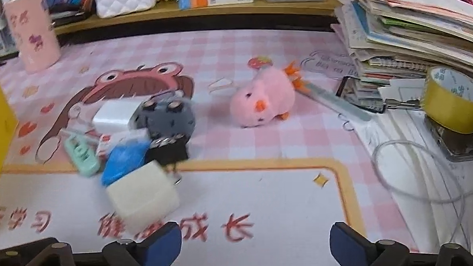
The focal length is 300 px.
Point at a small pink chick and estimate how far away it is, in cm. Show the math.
Pixel: (269, 96)
Endpoints: (240, 124), (289, 80)
Apparent size = √((289 - 240)² + (124 - 80)²) = 66 px
Actual size ≈ 7.3 cm
Depth = focal length · actual size / apparent size = 300 · 7.3 / 66 = 33.2 cm
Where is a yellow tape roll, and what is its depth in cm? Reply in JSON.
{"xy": [452, 100], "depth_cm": 28.5}
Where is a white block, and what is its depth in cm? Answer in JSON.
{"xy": [143, 197], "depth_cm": 23.5}
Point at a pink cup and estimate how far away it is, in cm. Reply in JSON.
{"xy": [27, 13], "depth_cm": 39.6}
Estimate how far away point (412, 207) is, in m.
0.253
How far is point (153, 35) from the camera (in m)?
0.545
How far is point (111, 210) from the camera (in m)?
0.259
